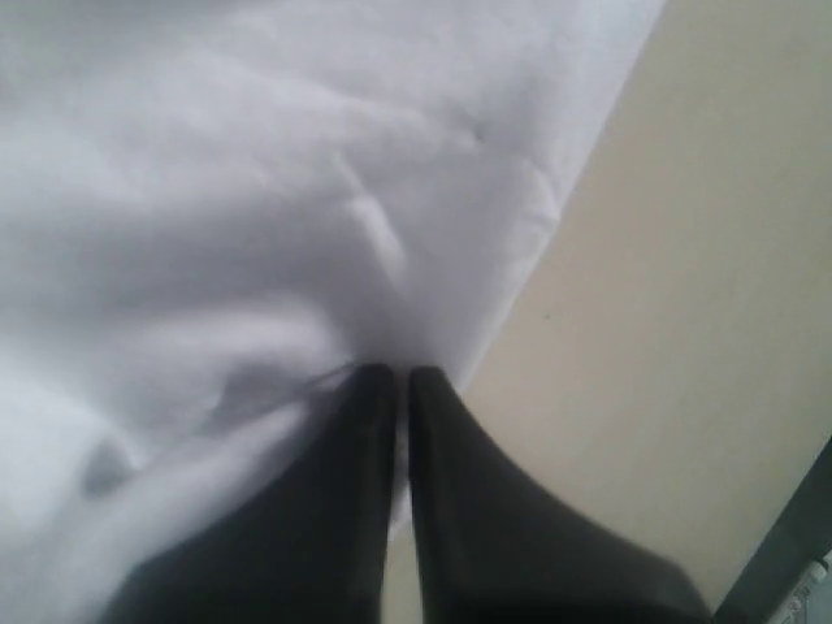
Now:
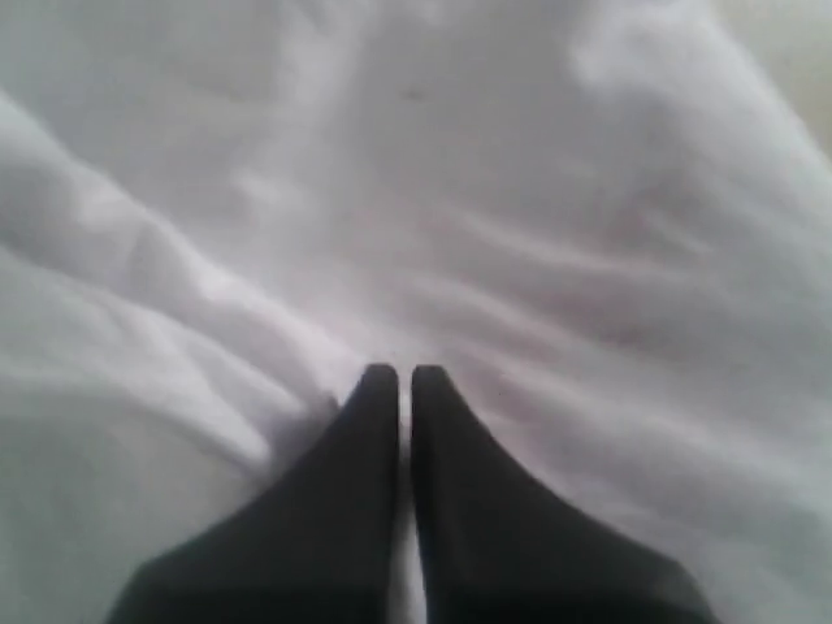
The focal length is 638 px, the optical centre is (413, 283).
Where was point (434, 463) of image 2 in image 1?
on the gripper
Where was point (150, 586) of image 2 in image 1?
on the gripper
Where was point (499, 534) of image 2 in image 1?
on the gripper
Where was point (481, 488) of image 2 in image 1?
on the gripper
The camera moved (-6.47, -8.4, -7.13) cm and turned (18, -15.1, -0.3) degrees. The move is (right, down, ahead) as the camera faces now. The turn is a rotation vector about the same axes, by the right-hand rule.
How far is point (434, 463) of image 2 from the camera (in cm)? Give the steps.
Same point in image 1: it moves with the camera, so can't triangulate
Estimated depth ≈ 8.4 cm
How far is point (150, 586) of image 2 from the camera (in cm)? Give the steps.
Same point in image 1: it moves with the camera, so can't triangulate
Estimated depth ≈ 5.1 cm
